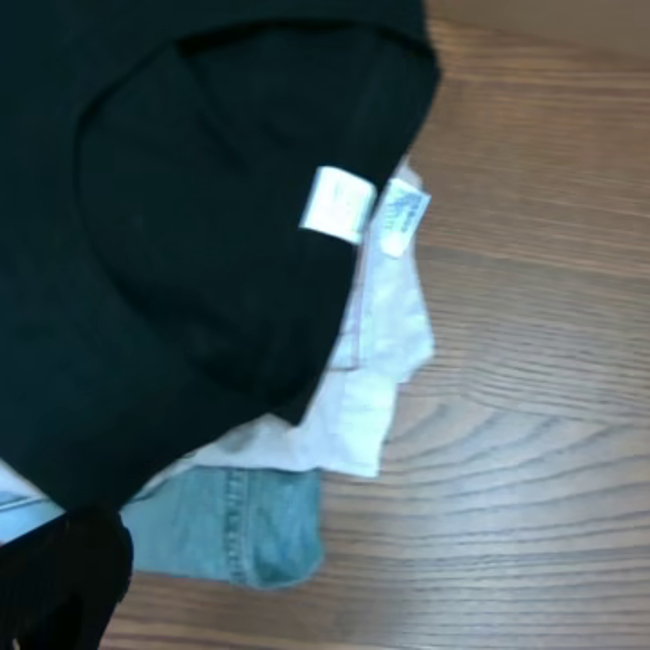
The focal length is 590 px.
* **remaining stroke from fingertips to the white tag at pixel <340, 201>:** 0.16 metres
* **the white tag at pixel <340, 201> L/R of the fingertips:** left
